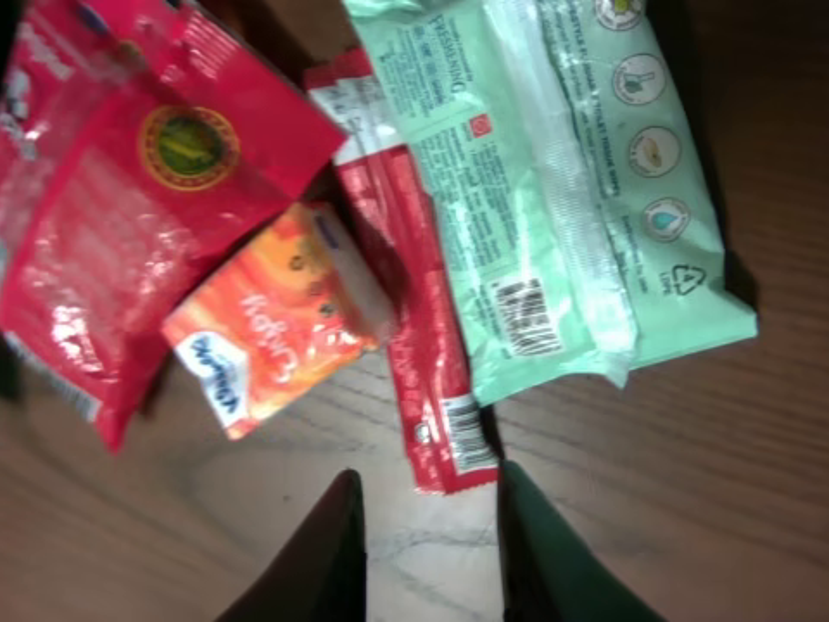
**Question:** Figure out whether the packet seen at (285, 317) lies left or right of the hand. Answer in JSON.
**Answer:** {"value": "left"}

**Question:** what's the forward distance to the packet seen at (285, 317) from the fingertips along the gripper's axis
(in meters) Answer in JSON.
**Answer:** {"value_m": 0.083}

